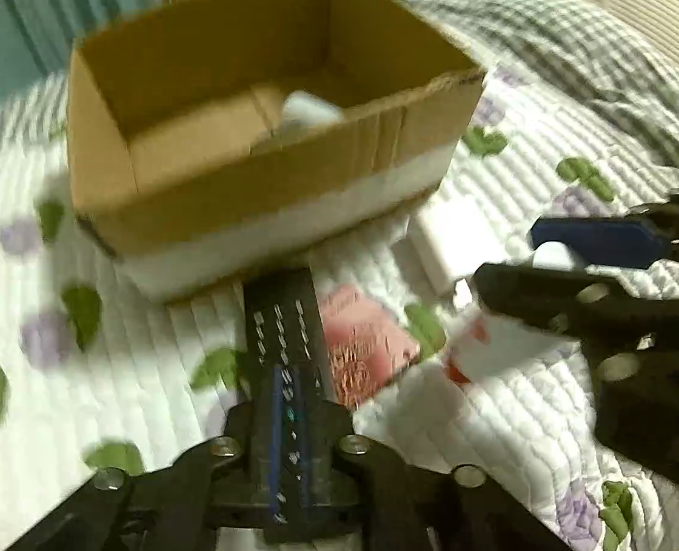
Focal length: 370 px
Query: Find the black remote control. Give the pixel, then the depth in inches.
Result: (286, 341), 7.6in
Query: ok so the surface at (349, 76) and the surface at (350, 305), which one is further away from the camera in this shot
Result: surface at (349, 76)
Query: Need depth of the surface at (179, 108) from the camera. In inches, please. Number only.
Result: 11.3
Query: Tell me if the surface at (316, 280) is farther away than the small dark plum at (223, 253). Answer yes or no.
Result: Not visible
